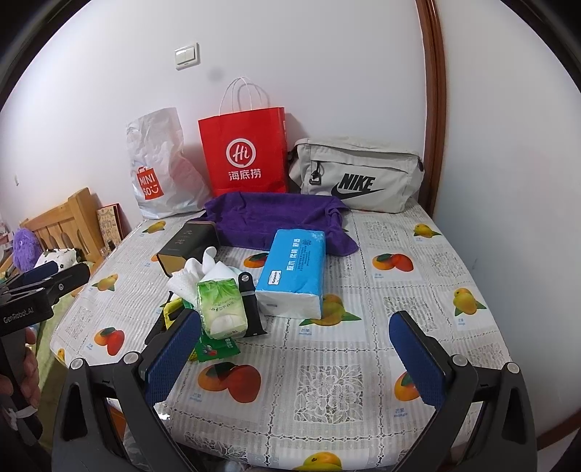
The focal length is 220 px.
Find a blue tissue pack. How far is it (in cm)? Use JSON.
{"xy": [289, 287], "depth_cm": 29.2}
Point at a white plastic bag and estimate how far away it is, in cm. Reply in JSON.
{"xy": [168, 186], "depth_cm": 53.7}
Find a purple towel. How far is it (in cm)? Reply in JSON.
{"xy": [247, 218], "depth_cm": 56.4}
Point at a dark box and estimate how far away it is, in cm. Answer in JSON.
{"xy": [196, 236], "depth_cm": 40.0}
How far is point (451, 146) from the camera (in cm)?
53.0
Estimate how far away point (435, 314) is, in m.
0.291
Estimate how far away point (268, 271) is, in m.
0.322
